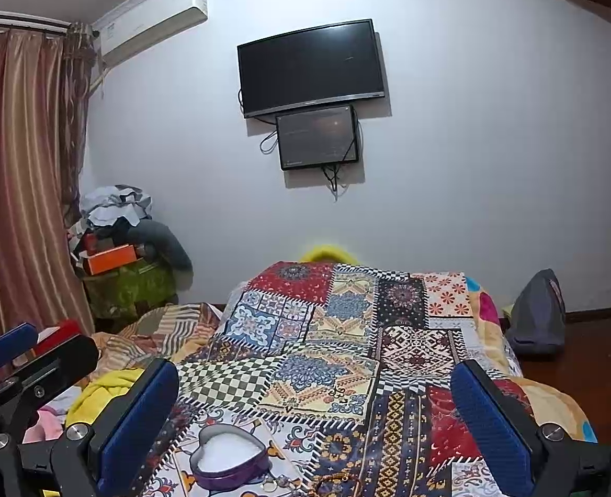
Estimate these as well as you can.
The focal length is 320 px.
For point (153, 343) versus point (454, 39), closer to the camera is point (153, 343).
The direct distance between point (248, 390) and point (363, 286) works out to 53.8 centimetres.
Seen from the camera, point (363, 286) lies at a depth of 94.7 centimetres.
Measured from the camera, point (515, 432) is 6.6 centimetres away.
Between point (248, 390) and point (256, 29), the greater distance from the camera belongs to point (256, 29).
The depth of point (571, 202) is 129.6 centimetres.
